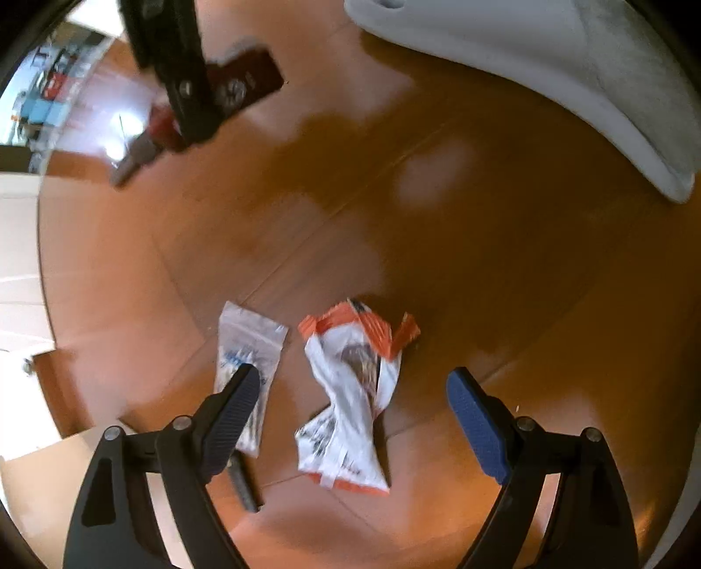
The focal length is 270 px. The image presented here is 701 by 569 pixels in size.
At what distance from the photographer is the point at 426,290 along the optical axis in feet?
0.48

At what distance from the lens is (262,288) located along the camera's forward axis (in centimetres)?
17.4

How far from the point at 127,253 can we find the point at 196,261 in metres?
0.13

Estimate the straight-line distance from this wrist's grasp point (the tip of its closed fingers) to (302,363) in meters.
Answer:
0.05

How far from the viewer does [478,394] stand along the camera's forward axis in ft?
0.28

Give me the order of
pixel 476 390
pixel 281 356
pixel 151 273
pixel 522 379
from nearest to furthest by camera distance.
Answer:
pixel 476 390
pixel 522 379
pixel 281 356
pixel 151 273

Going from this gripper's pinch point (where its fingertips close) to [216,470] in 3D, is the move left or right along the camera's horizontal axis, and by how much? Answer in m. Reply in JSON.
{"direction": "left", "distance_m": 0.040}

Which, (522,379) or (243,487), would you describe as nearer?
(522,379)

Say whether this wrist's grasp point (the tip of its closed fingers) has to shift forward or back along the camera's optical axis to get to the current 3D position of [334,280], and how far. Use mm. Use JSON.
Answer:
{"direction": "forward", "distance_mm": 30}

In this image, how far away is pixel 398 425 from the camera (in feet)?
0.51

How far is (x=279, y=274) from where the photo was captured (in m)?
0.17

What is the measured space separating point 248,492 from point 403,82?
356mm

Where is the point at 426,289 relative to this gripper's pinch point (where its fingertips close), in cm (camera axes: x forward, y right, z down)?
(1.6, 4.4, -3.7)

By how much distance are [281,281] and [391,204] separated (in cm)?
8.3

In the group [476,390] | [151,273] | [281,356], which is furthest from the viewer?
[151,273]

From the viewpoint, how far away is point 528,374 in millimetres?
131

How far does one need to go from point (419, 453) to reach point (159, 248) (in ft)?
0.89

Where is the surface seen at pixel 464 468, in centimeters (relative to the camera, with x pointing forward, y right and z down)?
(14.3, 7.9, 11.9)

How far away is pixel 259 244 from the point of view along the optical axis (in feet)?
0.57

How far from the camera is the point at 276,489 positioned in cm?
18.6

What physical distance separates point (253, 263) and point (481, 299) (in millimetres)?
145

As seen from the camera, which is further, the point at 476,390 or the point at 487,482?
the point at 487,482

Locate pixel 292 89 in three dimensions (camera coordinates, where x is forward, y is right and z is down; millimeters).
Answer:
(162, -42, -159)

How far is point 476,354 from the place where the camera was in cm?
14.0

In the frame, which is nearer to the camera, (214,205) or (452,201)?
(452,201)

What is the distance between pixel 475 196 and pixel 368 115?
86 mm

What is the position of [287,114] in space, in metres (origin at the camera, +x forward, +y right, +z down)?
(0.164, -0.044, -0.133)
